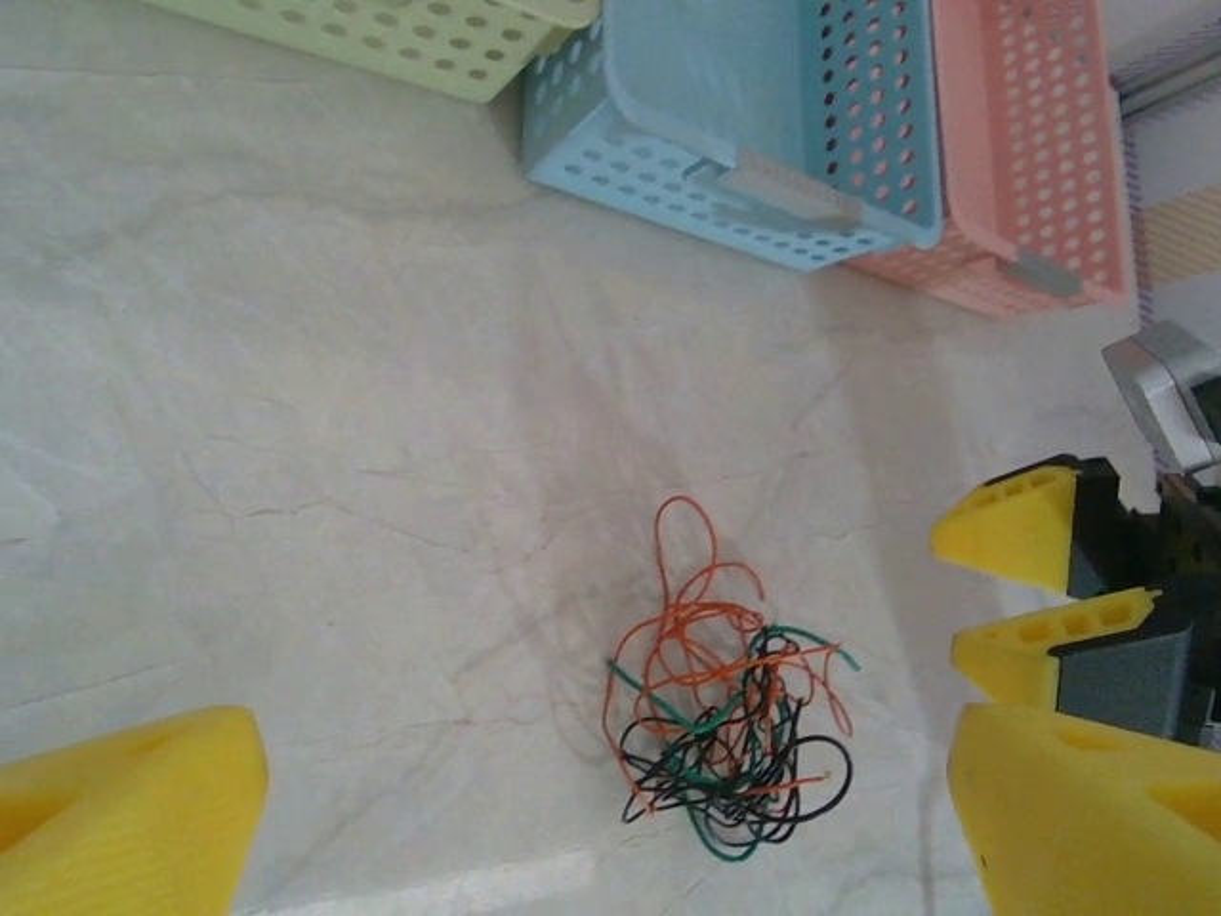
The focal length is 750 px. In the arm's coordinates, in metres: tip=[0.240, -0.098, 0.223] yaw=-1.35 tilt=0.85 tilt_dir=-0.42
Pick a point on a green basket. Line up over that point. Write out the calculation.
Green basket: pixel (460, 48)
Spot straight below the gripper: (266, 657)
Gap right in the picture ≈ 0.044 m
Gap up in the picture ≈ 0.230 m
Picture right, in the arm's axes = (cos(yaw), sin(yaw)) = (cos(-1.35), sin(-1.35)) = (0.219, -0.976)
Picture up, in the arm's axes = (-sin(yaw), cos(yaw)) = (0.976, 0.219)
Move = gap right · picture right + gap up · picture up = 0.044 · (0.219, -0.976) + 0.230 · (0.976, 0.219) = (0.234, 0.007) m
New position = tip + move = (0.240, -0.098) + (0.234, 0.007) = (0.474, -0.091) m
Distance to move = √(0.234² + 0.007²) = 0.234 m
Lined up before the move (within 0.02 m)? 0.234 ≥ 0.02, so no
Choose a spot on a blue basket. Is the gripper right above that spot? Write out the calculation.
Blue basket: pixel (765, 128)
Spot straight below the gripper: (266, 657)
Gap right in the picture ≈ 0.247 m
Gap up in the picture ≈ 0.290 m
Picture right, in the arm's axes = (cos(yaw), sin(yaw)) = (cos(-1.35), sin(-1.35)) = (0.219, -0.976)
Picture up, in the arm's axes = (-sin(yaw), cos(yaw)) = (0.976, 0.219)
Move = gap right · picture right + gap up · picture up = 0.247 · (0.219, -0.976) + 0.290 · (0.976, 0.219) = (0.337, -0.178) m
New position = tip + move = (0.240, -0.098) + (0.337, -0.178) = (0.577, -0.276) m
Distance to move = √(0.337² + (-0.178)²) = 0.381 m
Lined up (within 0.02 m)? 0.381 ≥ 0.02, so no
